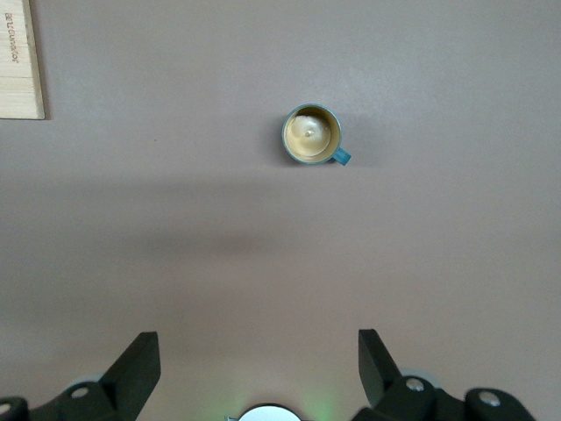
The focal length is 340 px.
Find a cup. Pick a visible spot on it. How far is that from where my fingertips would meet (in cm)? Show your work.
Where the fingertips would meet: pixel (260, 335), depth ~ 16.4 cm
Cup: pixel (312, 135), depth ~ 55.3 cm
Forward = object depth - fingertip depth = 55.3 - 16.4 = 38.9 cm
Right of the fingertips ~ 5.9 cm
Down from the fingertips ~ -18.4 cm
Straight-line distance = sqrt(forward**2 + right**2 + down**2) = sqrt(38.9**2 + 5.9**2 + (-18.4)**2) = 43.4 cm
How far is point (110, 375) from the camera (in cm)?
11.5
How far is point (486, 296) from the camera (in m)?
0.61
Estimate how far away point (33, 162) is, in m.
0.58
